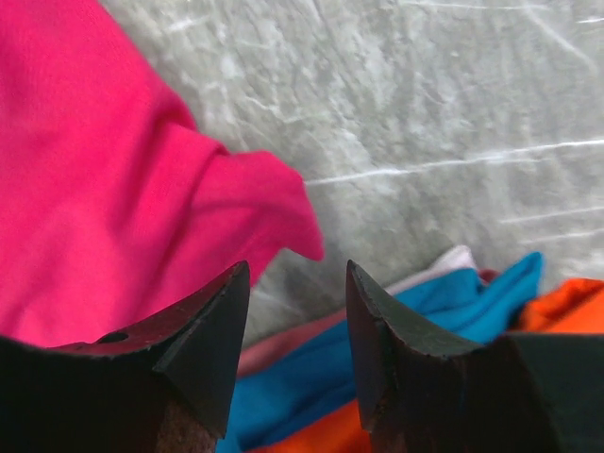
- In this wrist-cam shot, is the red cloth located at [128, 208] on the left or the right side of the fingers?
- Left
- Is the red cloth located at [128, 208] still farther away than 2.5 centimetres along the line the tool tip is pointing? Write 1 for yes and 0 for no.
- 0
